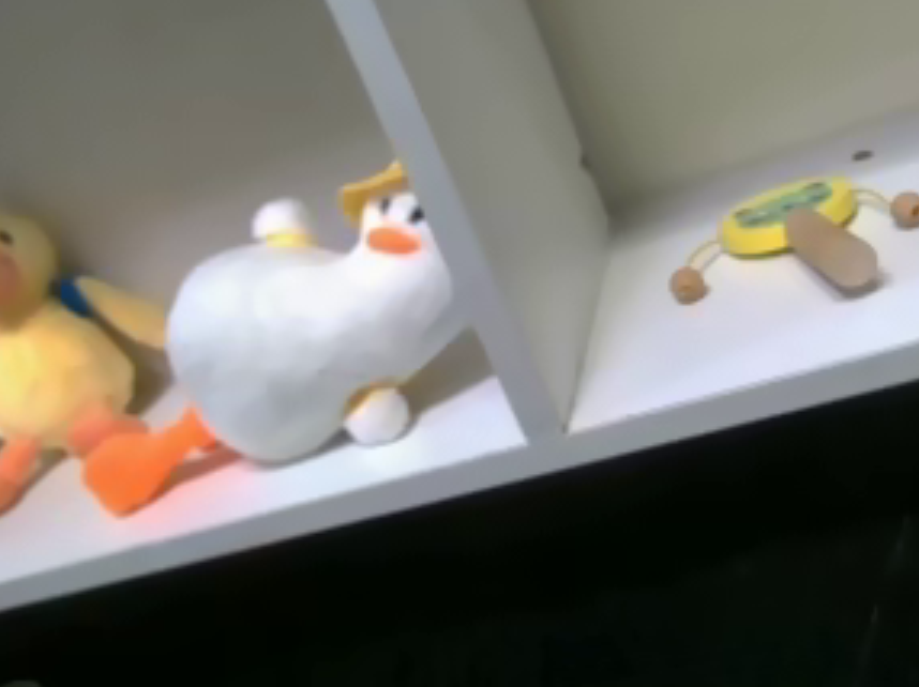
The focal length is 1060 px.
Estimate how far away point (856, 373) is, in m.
0.30
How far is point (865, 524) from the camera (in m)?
0.37
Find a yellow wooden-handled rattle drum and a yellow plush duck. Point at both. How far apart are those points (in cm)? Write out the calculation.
Yellow wooden-handled rattle drum: at (792, 219), depth ≈ 37.1 cm
Yellow plush duck: at (43, 367), depth ≈ 45.2 cm
Gap in the image plane ≈ 30.9 cm
Depth gap = 45.2 - 37.1 = 8.1 cm
Total distance = √(gap in the image plane² + depth gap²) = √(30.9² + 8.1²) = 31.9 cm
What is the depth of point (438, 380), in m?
0.39
